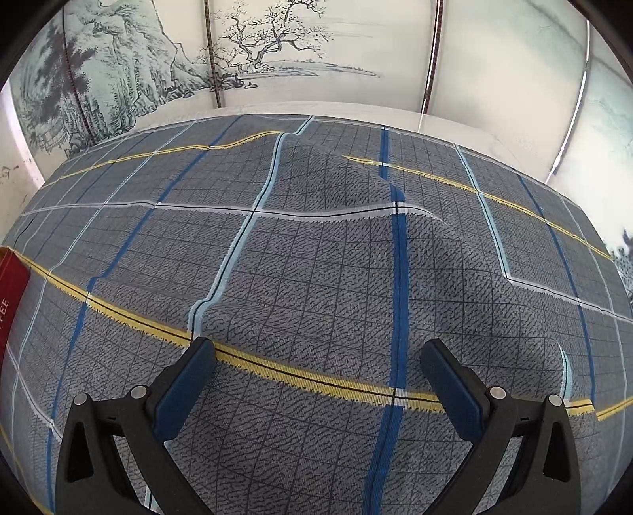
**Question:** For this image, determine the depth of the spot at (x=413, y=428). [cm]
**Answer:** 8.7 centimetres

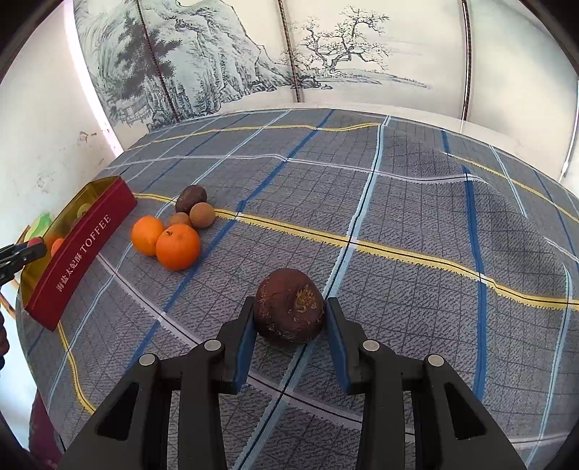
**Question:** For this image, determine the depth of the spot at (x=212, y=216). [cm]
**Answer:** 19.0 centimetres

